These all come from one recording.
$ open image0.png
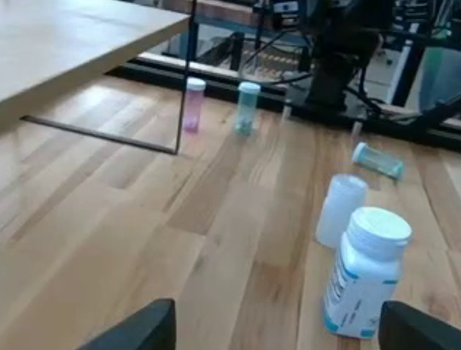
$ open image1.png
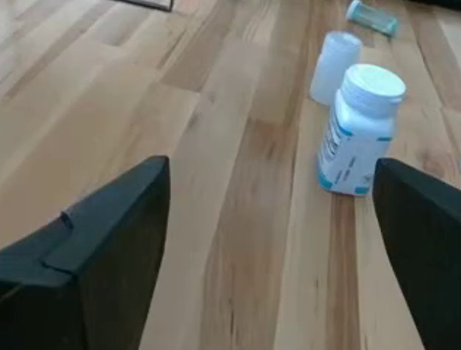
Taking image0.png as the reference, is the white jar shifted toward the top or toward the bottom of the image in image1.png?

Toward the top.

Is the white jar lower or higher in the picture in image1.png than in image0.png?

Higher.

